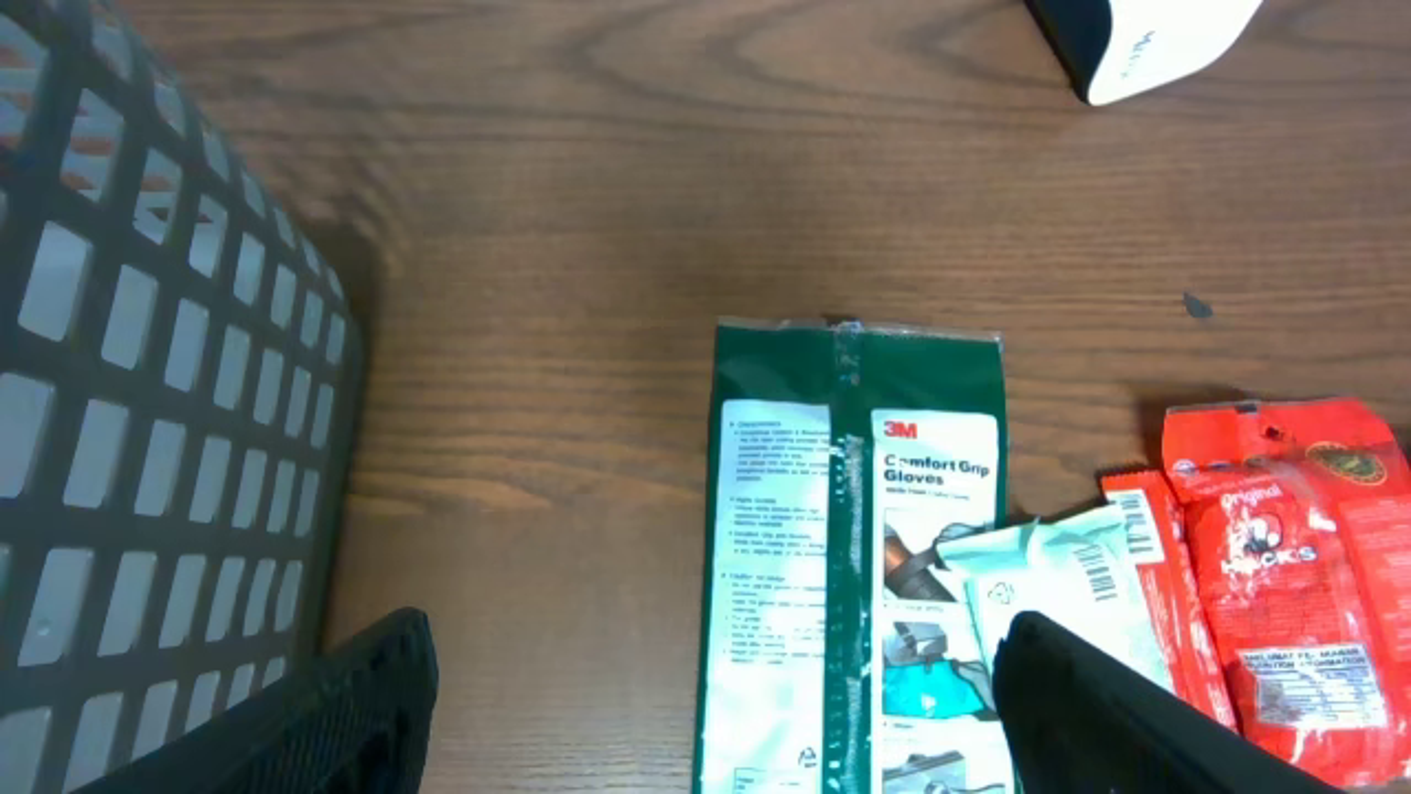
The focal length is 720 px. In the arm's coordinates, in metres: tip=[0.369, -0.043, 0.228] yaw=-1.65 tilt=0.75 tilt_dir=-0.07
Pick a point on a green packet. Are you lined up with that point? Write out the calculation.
Green packet: pixel (860, 440)
Going straight down, the gripper lands at: (707, 624)
Error right in the picture ≈ 0.069 m
Error up in the picture ≈ 0.082 m
Picture right, in the arm's axes = (cos(yaw), sin(yaw)) = (cos(-1.65), sin(-1.65)) = (-0.079, -0.997)
Picture up, in the arm's axes = (-sin(yaw), cos(yaw)) = (0.997, -0.079)
Move = error right * picture right + error up * picture up = 0.069 * (-0.079, -0.997) + 0.082 * (0.997, -0.079) = (0.076, -0.075) m
New position = tip + move = (0.369, -0.043) + (0.076, -0.075) = (0.445, -0.118) m
Length of the move = sqrt(0.076^2 + (-0.075)^2) = 0.107 m
Lined up (within 0.02 m)? 0.107 >= 0.02, so no
